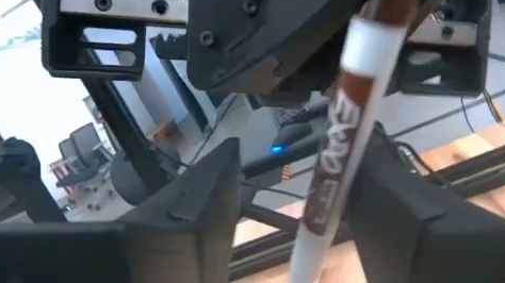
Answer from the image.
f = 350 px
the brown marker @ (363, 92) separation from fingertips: 4 centimeters.
